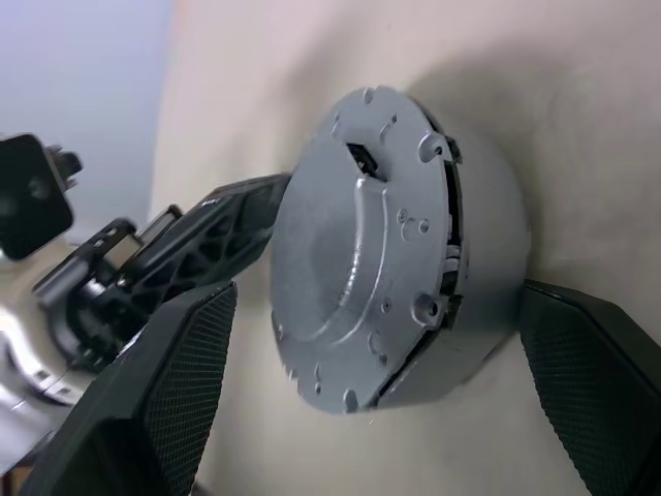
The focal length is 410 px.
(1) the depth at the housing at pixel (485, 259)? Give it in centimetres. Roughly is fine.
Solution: 8 cm.
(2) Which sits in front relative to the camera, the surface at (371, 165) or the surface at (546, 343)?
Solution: The surface at (546, 343).
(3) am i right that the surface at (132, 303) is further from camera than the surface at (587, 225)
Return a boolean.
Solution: True
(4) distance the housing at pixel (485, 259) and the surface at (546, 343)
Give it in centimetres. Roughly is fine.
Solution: 2 cm.
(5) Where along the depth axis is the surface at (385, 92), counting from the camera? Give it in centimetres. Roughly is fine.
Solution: 10 cm.
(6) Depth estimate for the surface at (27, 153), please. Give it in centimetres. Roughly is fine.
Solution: 16 cm.
